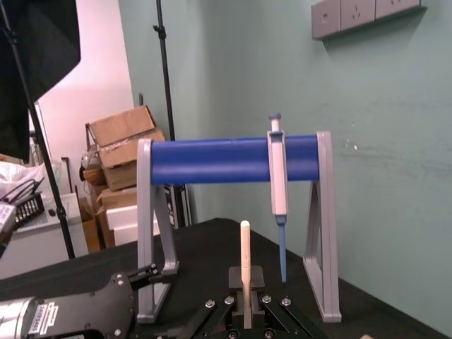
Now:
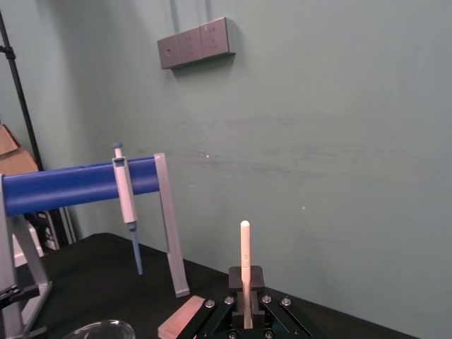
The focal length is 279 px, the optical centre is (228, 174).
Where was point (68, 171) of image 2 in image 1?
[215, 142]
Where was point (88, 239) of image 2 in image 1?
[213, 222]
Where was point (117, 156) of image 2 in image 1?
[274, 129]
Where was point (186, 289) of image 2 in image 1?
[338, 315]
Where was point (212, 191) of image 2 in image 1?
[354, 191]
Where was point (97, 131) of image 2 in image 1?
[226, 114]
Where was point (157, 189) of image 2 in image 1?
[317, 177]
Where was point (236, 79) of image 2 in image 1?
[420, 45]
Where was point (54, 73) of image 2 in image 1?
[192, 56]
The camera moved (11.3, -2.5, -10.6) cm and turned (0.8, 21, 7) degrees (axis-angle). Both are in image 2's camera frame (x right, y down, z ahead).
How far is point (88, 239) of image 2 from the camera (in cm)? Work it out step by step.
Same point in image 1: (213, 222)
Lens distortion: small
Without the rotation = (213, 222) rotated by (-0.8, -21, -7) degrees = (111, 239)
Parallax in x = 111 - 88 = 23 px
Pixels from centre = 111 - 228 = -117 px
Depth = (focal length * move right - pixels from centre * move ahead) / parallax = (279 * 11.3 - (-117) * (-10.6)) / 23 = (3152.7 - 1240.2) / 23 = 1912.5 / 23 = 83.2 cm
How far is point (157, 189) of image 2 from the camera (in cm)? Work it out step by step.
Same point in image 1: (317, 177)
Lens distortion: small
Without the rotation = (317, 177) rotated by (-0.8, -21, -7) degrees = (212, 176)
Parallax in x = 212 - 157 = 55 px
Pixels from centre = 212 - 228 = -16 px
Depth = (focal length * move right - pixels from centre * move ahead) / parallax = (279 * 11.3 - (-16) * (-10.6)) / 55 = (3152.7 - 169.6) / 55 = 2983.1 / 55 = 54.2 cm
